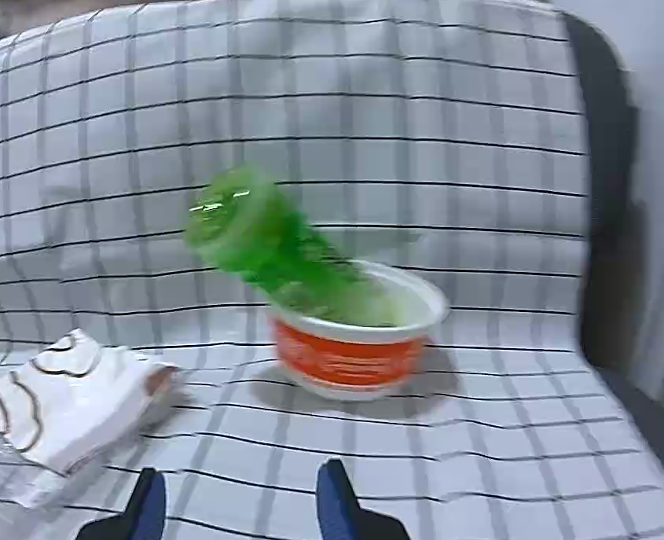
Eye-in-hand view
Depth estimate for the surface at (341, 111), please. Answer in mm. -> about 413 millimeters
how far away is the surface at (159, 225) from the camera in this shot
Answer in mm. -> about 416 millimeters
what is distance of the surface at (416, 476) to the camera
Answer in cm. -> about 28.5 centimeters
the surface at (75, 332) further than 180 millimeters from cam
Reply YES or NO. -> YES
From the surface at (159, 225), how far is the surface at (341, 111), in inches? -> about 7.5 inches
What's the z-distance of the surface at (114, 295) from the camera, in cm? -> about 43.3 centimeters
